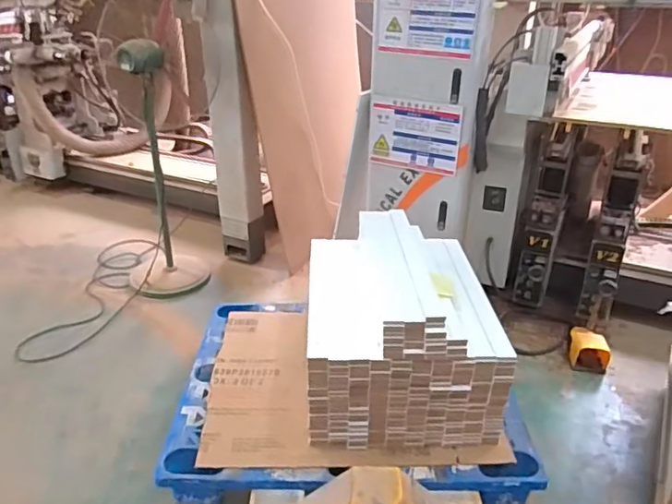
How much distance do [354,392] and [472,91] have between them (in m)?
1.22

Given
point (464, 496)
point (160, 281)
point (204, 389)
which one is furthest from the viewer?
point (160, 281)

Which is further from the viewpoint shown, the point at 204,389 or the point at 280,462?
the point at 204,389

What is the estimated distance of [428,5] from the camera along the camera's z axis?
2013 mm

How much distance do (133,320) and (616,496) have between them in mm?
2010

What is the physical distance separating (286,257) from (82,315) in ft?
3.35

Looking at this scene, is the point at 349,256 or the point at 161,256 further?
the point at 161,256

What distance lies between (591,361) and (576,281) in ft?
1.09

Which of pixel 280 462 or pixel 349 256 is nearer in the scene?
pixel 280 462

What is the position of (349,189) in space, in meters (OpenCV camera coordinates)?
(0.059, -0.275, 2.439)

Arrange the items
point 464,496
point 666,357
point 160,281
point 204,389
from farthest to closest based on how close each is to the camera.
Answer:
point 160,281 > point 666,357 > point 204,389 > point 464,496

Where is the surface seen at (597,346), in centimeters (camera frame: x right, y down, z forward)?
(105.0, 38.0, 221.4)

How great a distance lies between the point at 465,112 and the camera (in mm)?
2123

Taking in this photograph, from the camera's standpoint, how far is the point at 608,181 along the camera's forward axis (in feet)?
7.59

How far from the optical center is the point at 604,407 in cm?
205.4

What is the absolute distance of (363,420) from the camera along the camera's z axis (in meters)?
1.62

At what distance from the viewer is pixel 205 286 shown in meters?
2.79

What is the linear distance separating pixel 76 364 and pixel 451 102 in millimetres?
1853

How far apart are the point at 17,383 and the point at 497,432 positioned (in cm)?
182.5

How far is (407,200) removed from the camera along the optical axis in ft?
7.70

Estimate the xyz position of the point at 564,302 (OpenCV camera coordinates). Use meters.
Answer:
(0.978, 0.215, 2.362)

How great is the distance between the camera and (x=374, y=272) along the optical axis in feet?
5.84

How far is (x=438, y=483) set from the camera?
1599mm
